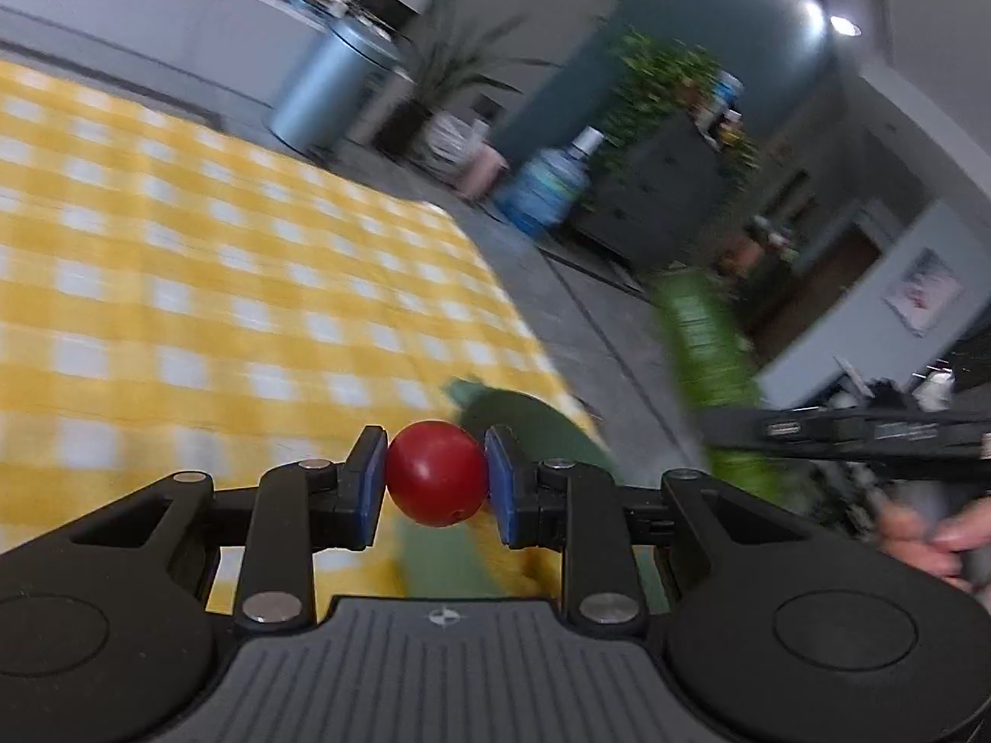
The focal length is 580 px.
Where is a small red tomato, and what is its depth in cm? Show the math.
Pixel: (435, 472)
Edges: (436, 420), (436, 526)
Span in pixels = 526 - 420 = 106 px
Physical span ~ 2.7 cm
Depth = focal length * physical span / span in pixels = 580 * 2.7 / 106 = 14.8 cm
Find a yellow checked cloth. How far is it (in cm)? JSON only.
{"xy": [134, 283], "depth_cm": 31.1}
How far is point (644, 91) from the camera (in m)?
2.492
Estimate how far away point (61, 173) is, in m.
0.321
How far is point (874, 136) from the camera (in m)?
3.461
